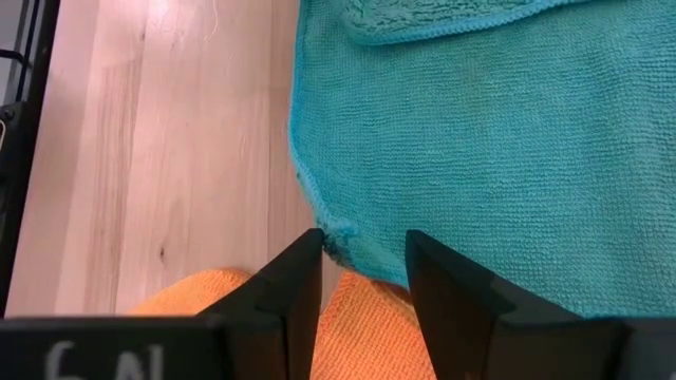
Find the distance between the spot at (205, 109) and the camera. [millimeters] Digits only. 198
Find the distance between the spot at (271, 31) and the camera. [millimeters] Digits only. 195
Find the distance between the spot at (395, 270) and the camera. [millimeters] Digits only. 136
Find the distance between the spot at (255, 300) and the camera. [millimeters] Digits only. 63
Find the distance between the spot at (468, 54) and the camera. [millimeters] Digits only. 153
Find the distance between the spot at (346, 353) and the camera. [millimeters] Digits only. 136
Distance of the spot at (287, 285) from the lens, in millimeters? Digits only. 69
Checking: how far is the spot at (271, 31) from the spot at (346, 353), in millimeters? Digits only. 172
